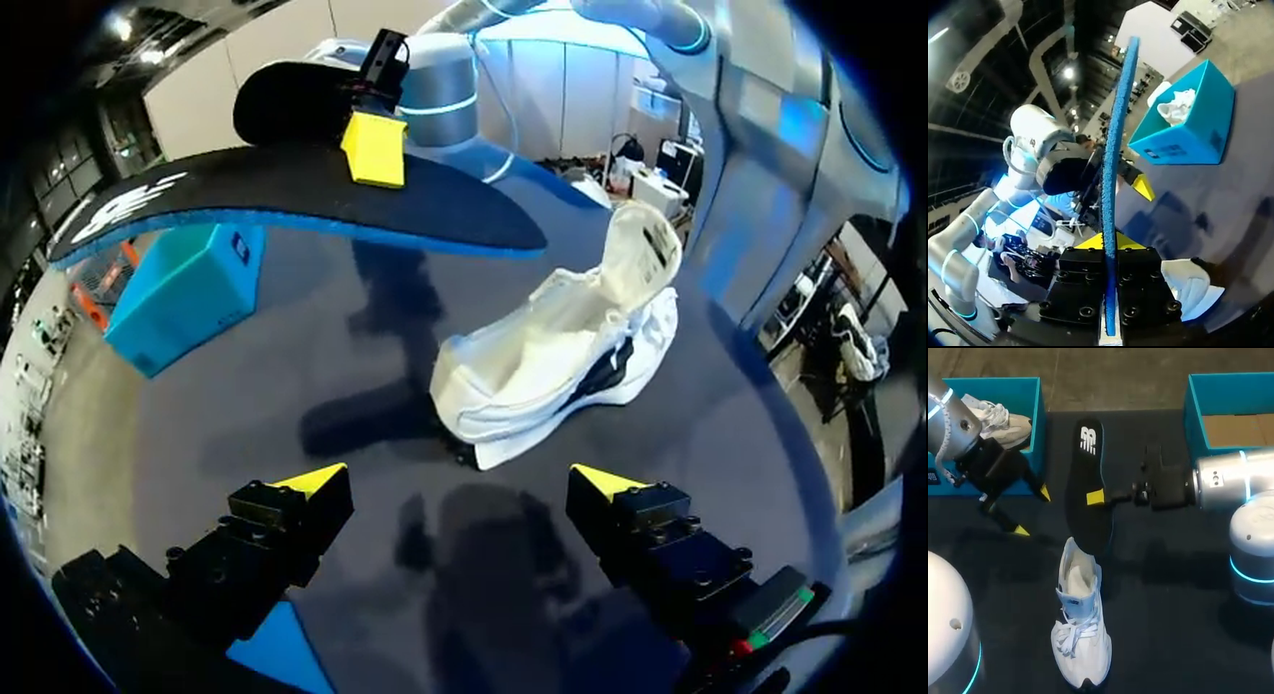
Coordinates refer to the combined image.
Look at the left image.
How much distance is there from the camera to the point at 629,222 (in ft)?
0.61

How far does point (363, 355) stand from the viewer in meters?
0.34

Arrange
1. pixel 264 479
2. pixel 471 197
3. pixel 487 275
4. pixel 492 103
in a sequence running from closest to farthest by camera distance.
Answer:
pixel 471 197 < pixel 264 479 < pixel 487 275 < pixel 492 103

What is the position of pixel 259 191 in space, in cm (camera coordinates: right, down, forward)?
(-6.1, -5.0, 6.9)

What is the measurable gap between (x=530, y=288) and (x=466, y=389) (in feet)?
0.77

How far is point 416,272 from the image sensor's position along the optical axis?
409 mm

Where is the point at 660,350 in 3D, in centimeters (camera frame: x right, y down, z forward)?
(19.8, -0.4, 25.8)

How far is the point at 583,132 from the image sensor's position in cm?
200.6

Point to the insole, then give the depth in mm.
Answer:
[289,202], 72 mm

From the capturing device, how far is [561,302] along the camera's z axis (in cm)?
23.7

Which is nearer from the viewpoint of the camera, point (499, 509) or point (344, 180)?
point (344, 180)

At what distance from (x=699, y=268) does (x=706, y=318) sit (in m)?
0.41

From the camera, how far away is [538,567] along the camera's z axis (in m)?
0.20

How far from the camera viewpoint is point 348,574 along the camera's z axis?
20.4cm

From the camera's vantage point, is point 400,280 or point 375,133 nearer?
point 375,133

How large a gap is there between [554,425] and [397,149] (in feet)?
0.79

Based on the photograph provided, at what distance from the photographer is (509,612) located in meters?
0.18

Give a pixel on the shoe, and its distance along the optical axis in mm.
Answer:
(565, 362), 211 mm

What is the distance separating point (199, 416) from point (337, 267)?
30.9 centimetres
